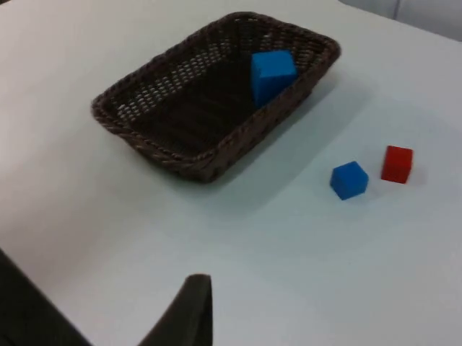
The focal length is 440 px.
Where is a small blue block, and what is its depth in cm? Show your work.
Location: (349, 179)
Endpoints: (332, 187), (366, 173)
Span in pixels = √((366 - 332)² + (187 - 173)²) = 37 px
Real span ≈ 4.0 cm
Distance = focal length × real span / span in pixels = 440 × 4.0 / 37 = 47.6 cm
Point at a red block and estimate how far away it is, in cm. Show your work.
Location: (397, 167)
Endpoints: (394, 181), (401, 148)
Span in pixels = √((401 - 394)² + (181 - 148)²) = 34 px
Real span ≈ 3.9 cm
Distance = focal length × real span / span in pixels = 440 × 3.9 / 34 = 50.5 cm
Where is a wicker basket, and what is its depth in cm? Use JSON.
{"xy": [183, 109], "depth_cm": 60.5}
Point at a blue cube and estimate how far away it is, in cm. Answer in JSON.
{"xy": [273, 68], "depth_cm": 56.9}
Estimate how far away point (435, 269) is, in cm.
42.9
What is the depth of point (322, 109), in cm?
59.9
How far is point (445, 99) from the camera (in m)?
0.597
